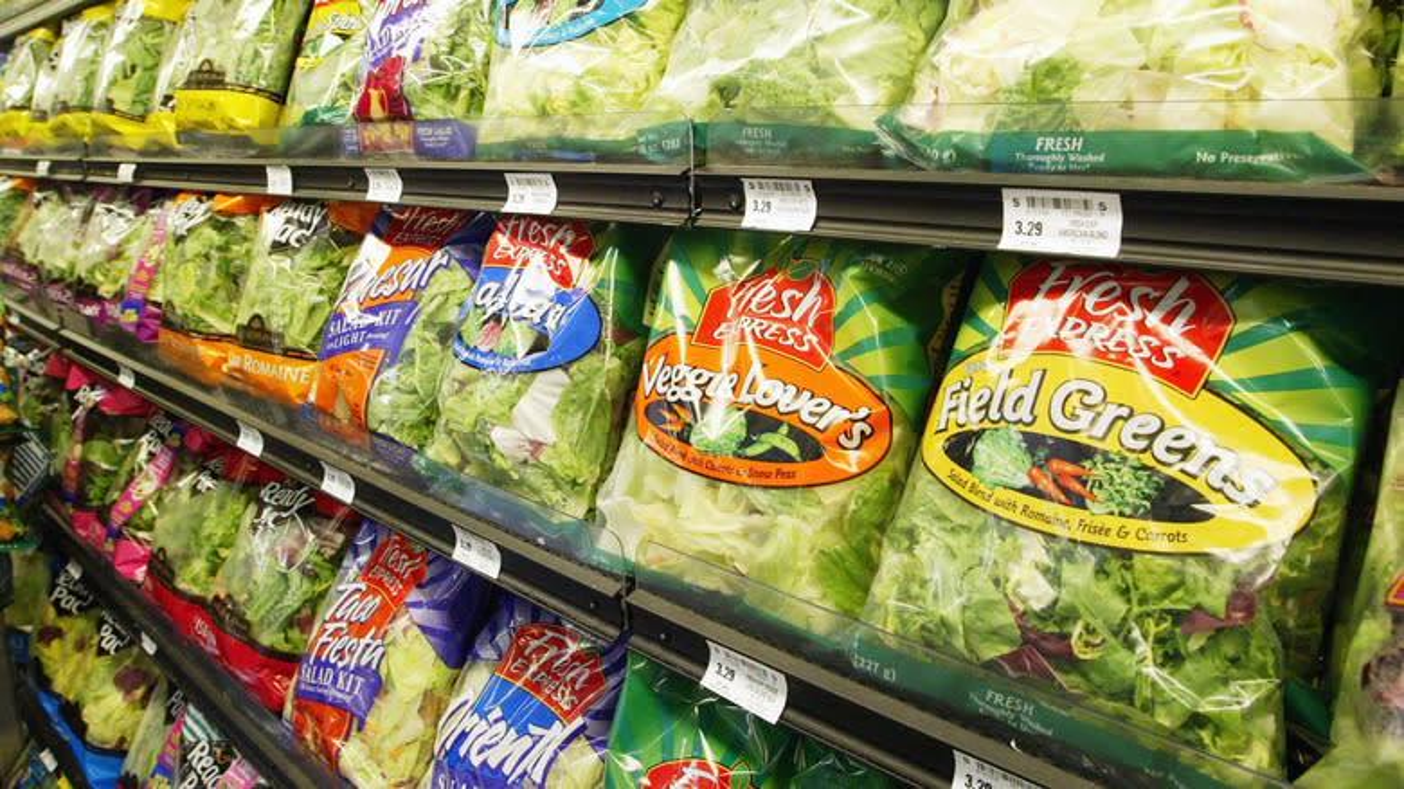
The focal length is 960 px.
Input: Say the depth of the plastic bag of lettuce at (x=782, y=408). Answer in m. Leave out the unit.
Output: 0.601
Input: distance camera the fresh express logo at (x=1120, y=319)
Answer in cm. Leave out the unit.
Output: 49.4
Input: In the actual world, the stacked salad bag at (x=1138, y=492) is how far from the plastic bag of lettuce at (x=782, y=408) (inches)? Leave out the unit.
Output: 8.4
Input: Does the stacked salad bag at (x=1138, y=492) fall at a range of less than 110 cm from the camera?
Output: yes
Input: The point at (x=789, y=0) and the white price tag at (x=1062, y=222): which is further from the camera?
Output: point at (x=789, y=0)
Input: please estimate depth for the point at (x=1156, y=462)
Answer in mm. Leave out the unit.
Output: 464
